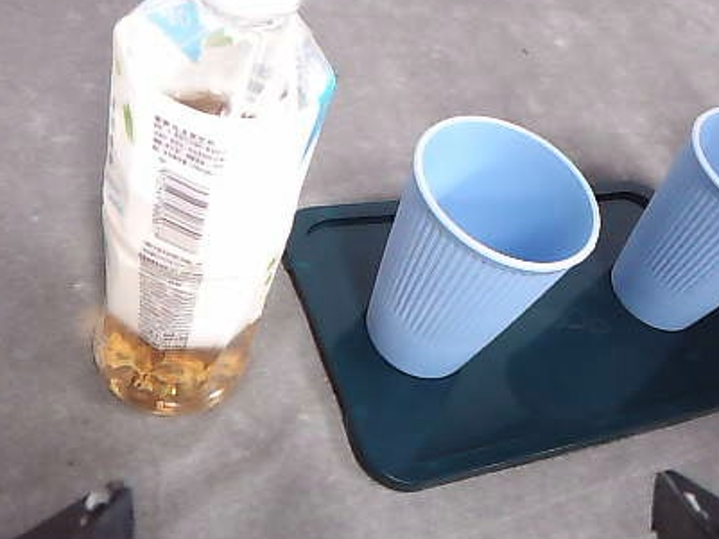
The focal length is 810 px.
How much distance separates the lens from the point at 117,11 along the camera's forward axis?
0.489 metres

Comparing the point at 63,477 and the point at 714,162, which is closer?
the point at 63,477

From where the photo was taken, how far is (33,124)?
0.421 metres

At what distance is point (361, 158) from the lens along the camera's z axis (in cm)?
47.8

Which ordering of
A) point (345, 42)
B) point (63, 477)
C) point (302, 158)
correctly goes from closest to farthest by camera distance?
point (302, 158) < point (63, 477) < point (345, 42)

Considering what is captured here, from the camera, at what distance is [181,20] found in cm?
22.8

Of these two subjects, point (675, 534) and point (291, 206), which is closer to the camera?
point (675, 534)

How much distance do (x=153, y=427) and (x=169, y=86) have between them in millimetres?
168

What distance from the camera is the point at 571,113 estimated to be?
1.851ft

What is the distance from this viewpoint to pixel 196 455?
34.1cm

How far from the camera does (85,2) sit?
1.595 feet

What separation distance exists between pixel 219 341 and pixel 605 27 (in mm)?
469

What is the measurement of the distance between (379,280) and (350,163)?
11.6 cm

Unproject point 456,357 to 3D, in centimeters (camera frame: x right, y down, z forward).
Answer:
(4.5, 4.1, 37.4)

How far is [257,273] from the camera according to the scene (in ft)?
0.935

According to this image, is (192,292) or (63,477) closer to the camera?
(192,292)

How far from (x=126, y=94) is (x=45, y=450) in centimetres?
16.2

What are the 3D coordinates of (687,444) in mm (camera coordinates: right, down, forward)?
(173, 92, 419)

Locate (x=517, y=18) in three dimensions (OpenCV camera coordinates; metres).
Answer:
(0.118, -0.187, 0.614)

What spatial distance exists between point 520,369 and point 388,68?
0.228 m

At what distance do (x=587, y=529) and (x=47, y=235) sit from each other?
285 millimetres

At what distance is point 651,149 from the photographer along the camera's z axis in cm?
56.7

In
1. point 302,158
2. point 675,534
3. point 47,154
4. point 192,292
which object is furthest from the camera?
point 47,154
